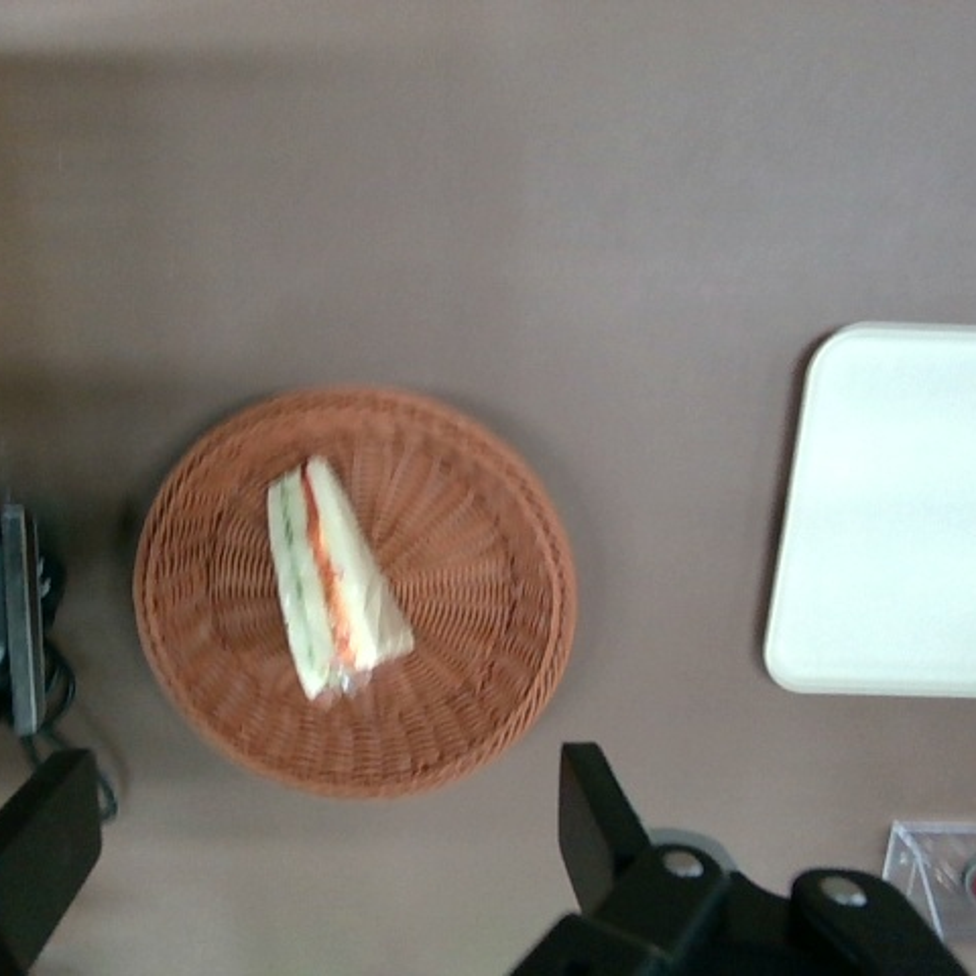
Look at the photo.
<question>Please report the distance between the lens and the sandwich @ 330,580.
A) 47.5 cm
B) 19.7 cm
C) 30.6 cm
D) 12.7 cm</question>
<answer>A) 47.5 cm</answer>
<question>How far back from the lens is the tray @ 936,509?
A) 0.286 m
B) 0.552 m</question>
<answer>B) 0.552 m</answer>
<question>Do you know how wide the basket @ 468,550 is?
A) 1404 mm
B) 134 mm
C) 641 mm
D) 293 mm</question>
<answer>D) 293 mm</answer>
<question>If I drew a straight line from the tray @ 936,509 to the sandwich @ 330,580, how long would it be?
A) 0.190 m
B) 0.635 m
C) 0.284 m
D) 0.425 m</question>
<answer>D) 0.425 m</answer>
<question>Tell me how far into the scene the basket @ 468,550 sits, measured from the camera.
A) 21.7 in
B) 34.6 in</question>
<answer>A) 21.7 in</answer>
